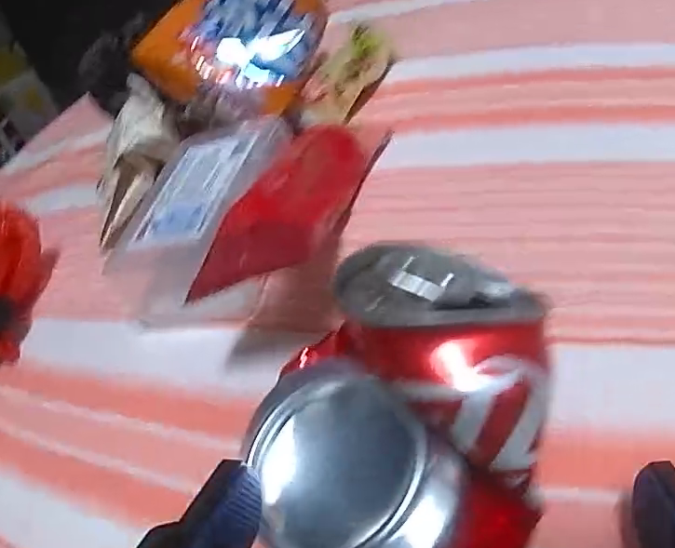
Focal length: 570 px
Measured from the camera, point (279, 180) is 179 millimeters away.
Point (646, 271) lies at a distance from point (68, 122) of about 512 millimeters.
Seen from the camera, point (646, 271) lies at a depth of 152 millimeters.
